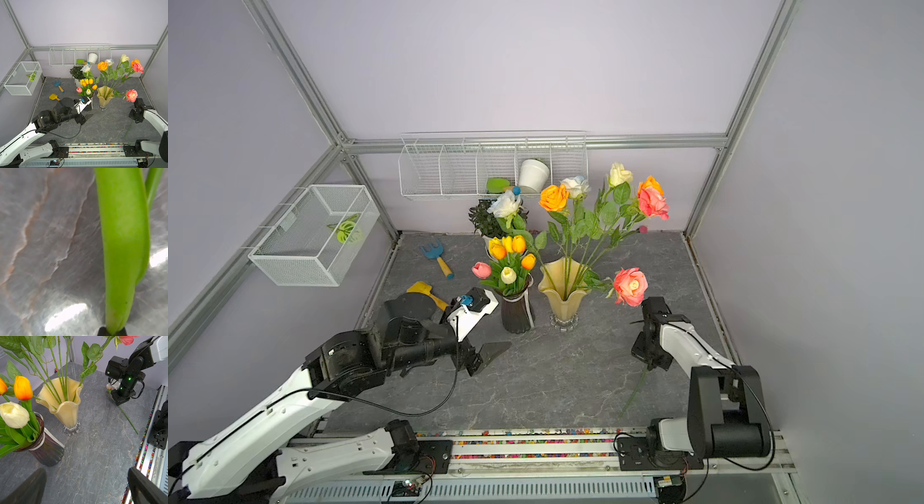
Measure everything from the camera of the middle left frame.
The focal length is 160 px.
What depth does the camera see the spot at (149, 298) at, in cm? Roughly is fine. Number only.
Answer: 9
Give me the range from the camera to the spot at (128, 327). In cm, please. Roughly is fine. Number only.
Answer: 10
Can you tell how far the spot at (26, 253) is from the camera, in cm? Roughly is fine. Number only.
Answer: 9
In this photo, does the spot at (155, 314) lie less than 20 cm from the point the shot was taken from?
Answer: yes
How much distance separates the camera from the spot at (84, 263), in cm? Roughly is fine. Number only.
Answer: 9
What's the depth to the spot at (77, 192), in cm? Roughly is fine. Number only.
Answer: 8
